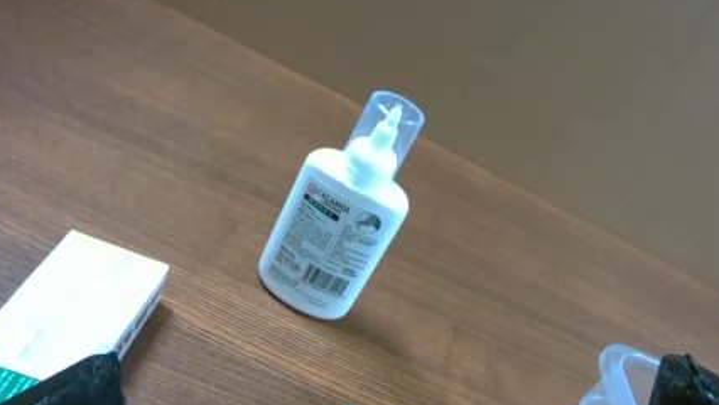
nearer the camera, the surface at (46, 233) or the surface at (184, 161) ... the surface at (46, 233)
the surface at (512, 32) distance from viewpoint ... 0.550 m
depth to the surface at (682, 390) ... 0.084 m
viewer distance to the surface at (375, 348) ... 0.340 m
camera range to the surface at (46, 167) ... 0.343 m
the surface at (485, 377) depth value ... 0.359 m
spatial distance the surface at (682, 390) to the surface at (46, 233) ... 0.313 m
